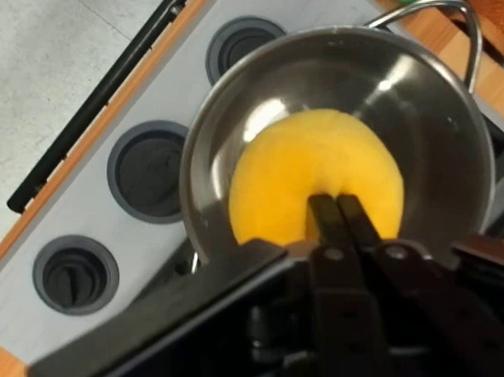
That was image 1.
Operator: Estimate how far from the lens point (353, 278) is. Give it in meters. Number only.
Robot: 0.111
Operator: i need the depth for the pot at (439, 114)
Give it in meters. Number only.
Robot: 0.210
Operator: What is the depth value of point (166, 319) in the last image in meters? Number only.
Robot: 0.099
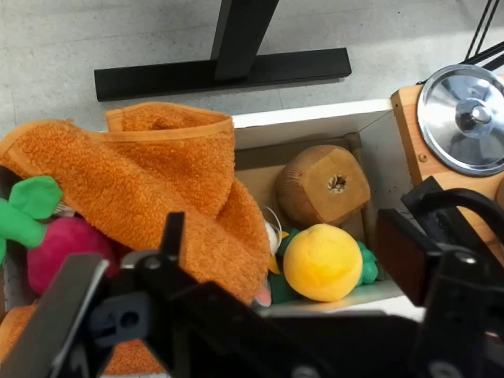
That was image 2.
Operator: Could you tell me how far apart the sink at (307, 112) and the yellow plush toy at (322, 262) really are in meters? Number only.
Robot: 0.126
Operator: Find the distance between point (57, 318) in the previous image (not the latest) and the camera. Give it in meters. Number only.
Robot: 0.317
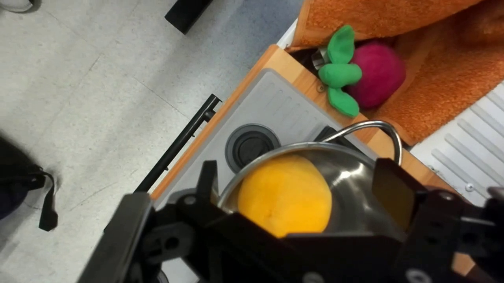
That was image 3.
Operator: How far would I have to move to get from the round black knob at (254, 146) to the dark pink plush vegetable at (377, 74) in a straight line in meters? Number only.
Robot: 0.134
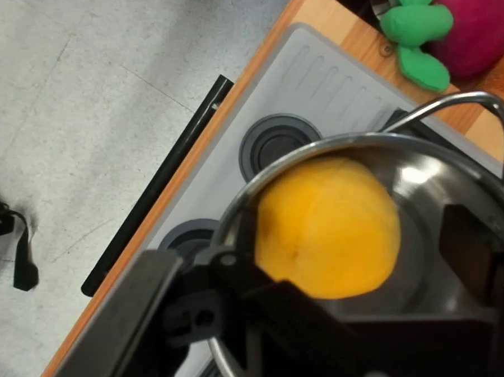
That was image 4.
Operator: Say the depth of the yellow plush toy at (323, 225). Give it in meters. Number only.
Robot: 0.155
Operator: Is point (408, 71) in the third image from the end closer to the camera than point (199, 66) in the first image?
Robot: no
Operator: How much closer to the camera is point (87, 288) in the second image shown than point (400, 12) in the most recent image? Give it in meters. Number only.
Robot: 0.115
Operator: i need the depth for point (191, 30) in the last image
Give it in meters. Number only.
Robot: 0.772
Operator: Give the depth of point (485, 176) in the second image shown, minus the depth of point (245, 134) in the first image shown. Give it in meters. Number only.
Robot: 0.096
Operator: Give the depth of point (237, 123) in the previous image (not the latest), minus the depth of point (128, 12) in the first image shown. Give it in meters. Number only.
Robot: -0.555
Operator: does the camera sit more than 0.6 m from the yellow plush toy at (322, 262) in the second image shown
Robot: no
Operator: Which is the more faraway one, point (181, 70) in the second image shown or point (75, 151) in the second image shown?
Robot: point (181, 70) in the second image shown
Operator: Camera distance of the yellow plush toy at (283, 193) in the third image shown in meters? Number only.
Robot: 0.182
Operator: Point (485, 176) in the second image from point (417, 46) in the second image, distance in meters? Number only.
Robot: 0.844
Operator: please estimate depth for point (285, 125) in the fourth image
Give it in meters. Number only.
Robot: 0.224
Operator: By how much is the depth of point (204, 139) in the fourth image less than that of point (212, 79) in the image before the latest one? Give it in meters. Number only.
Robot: 0.547
